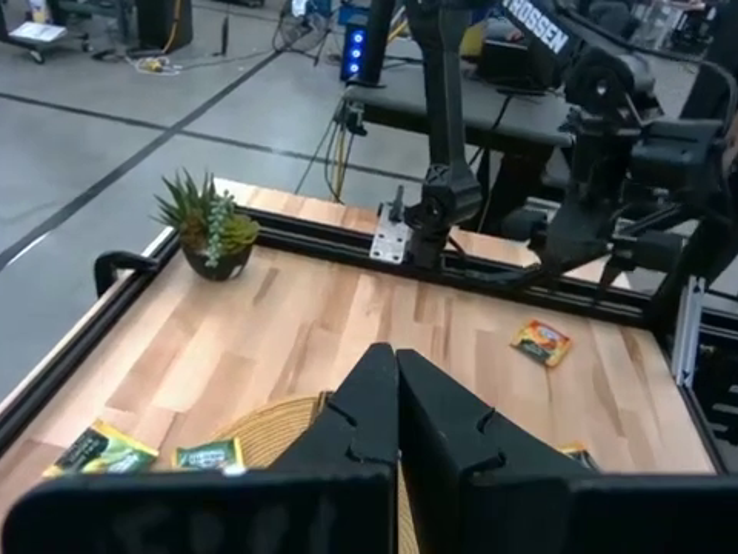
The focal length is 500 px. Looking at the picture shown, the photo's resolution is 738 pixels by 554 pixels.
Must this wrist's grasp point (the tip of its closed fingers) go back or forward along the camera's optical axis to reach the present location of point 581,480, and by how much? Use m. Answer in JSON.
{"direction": "back", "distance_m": 0.072}

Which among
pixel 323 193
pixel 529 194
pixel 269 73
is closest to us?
pixel 529 194

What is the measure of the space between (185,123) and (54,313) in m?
1.809

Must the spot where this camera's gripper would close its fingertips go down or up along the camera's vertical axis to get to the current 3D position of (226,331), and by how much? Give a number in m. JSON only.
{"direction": "down", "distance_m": 0.049}

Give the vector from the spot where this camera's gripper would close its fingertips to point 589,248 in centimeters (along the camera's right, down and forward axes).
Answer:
(21.8, -4.9, 40.4)

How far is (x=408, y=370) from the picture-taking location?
0.302 ft

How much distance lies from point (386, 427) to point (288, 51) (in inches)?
206.86

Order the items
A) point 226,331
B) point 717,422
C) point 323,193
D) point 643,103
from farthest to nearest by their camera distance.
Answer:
point 323,193, point 717,422, point 226,331, point 643,103

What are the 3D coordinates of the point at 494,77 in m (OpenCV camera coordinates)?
(0.283, -0.452, 1.139)

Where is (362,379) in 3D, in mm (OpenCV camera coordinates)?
(-1, 18, 87)

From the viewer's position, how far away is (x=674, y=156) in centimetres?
47.2

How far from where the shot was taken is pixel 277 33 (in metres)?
4.976

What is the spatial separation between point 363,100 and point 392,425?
3.274 ft

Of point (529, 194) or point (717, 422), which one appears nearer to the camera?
point (717, 422)

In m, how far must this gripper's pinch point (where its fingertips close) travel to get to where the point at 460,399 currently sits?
0.031

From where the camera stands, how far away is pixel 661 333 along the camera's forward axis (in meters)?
0.748

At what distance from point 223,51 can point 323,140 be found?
1899 mm

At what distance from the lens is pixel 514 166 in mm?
1018

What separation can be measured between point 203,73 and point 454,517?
4.452 metres

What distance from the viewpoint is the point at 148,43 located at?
4088 mm

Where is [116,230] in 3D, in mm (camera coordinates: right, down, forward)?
(-1117, -207, 2158)

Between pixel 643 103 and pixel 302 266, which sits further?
pixel 302 266

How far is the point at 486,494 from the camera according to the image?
0.055 m

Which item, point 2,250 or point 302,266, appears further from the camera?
point 2,250

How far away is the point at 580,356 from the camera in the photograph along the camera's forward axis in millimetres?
692

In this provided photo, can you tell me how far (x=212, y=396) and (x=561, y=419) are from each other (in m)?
0.405

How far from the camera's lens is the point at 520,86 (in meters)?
1.137
